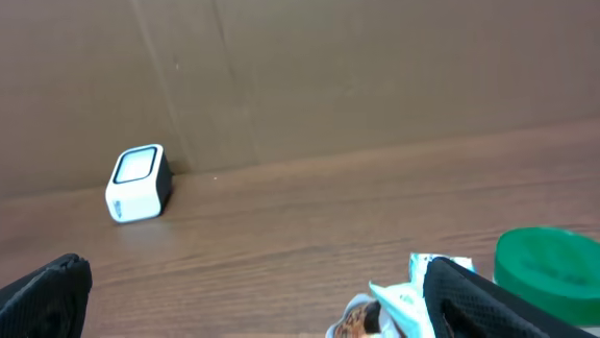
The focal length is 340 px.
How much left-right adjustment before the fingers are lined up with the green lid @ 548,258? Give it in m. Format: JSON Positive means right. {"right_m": 0.186}
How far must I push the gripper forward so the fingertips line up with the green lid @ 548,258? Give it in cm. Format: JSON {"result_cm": 9.9}
